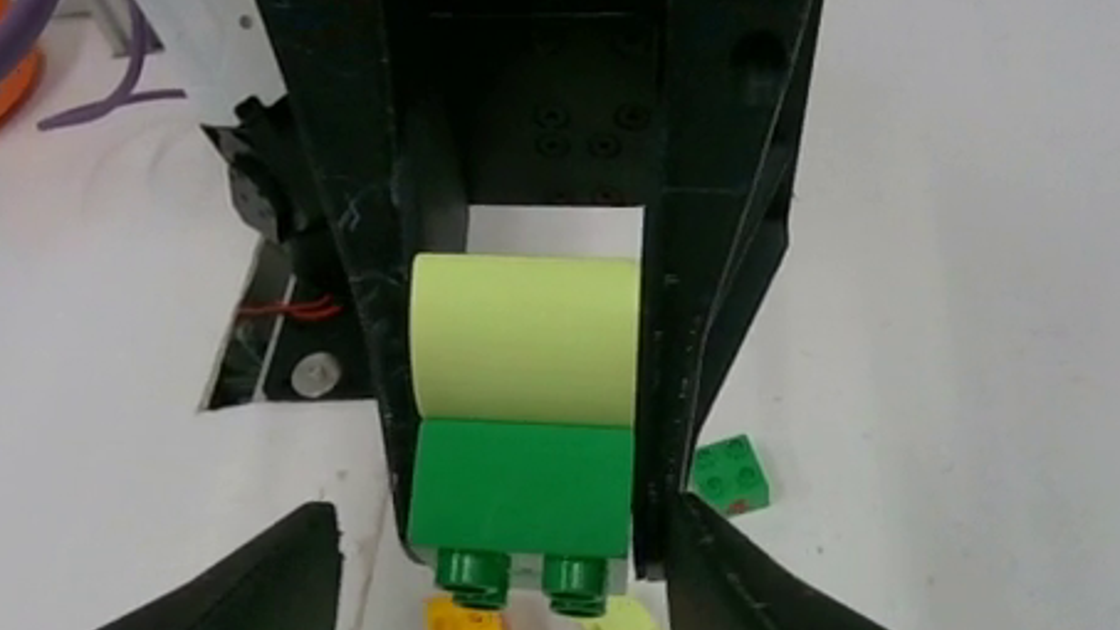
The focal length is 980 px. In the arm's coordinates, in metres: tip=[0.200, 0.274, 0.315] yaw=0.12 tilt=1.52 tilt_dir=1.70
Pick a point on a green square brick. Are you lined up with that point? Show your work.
Green square brick: pixel (495, 485)
Going straight down, the gripper lands at: (502, 518)
Error right in the picture ~ 0.000 m
Error up in the picture ~ 0.002 m
Picture right, in the arm's axes = (cos(yaw), sin(yaw)) = (cos(0.12), sin(0.12)) = (0.993, 0.120)
Picture up, in the arm's axes = (-sin(yaw), cos(yaw)) = (-0.120, 0.993)
Move = error right * picture right + error up * picture up = 0.000 * (0.993, 0.120) + 0.002 * (-0.120, 0.993) = (0.000, 0.002) m
New position = tip + move = (0.200, 0.274) + (0.000, 0.002) = (0.200, 0.276) m
Length of the move = sqrt(0.000**2 + 0.002**2) = 0.002 m
Lined up (within 0.02 m)? 0.002 < 0.02, so yes
